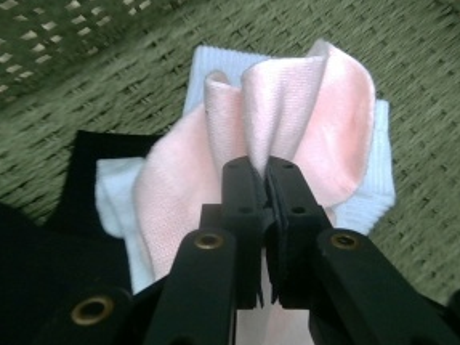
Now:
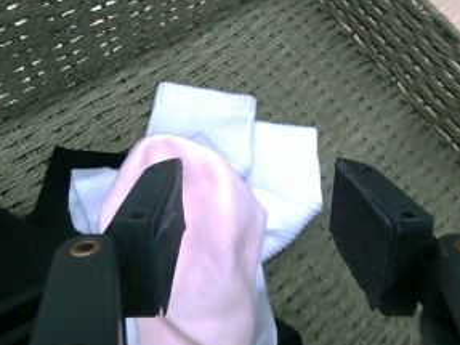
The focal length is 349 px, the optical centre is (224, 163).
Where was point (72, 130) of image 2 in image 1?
[96, 108]
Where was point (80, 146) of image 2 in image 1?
[106, 128]
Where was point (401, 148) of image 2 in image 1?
out of view
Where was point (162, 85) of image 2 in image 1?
[200, 50]
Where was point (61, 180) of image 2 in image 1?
[86, 170]
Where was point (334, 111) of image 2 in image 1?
[406, 78]
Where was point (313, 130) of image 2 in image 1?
[384, 103]
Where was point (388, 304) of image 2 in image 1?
on the gripper
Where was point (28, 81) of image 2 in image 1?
[40, 49]
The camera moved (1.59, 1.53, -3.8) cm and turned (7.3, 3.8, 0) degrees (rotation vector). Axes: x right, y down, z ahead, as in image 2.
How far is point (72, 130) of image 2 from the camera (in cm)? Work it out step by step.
Same point in image 1: (96, 108)
Lens distortion: small
With the camera's turn undone = (96, 108) rotated by (-7.3, -3.8, 0) degrees = (71, 152)
Parallax in y = 152 - 130 = 22 px
Pixels from centre = 152 - 163 = -11 px
Depth = (focal length × move down - pixels from centre × move ahead) / parallax = (349 × 1.53 - (-11) × (-3.8)) / 22 = (533.97 - 41.8) / 22 = 492.17 / 22 = 22.4 cm
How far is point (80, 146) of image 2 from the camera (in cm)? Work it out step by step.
Same point in image 1: (106, 128)
Lens distortion: small
With the camera's turn undone = (106, 128) rotated by (-7.3, -3.8, 0) degrees = (80, 172)
Parallax in y = 172 - 146 = 26 px
Pixels from centre = 172 - 163 = 9 px
Depth = (focal length × move down - pixels from centre × move ahead) / parallax = (349 × 1.53 - 9 × (-3.8)) / 26 = (533.97 - (-34.2)) / 26 = 568.17 / 26 = 21.9 cm
